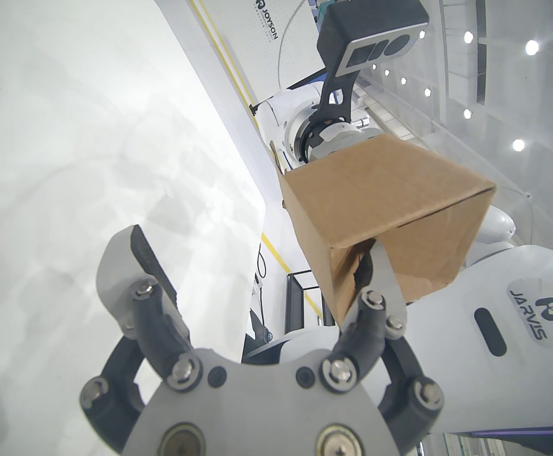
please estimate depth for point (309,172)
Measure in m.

0.132 m

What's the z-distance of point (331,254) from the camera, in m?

0.090 m

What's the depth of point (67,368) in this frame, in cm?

16.1 cm

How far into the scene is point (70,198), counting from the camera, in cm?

19.8 cm

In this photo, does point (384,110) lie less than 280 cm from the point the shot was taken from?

no

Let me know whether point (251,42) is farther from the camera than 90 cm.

yes

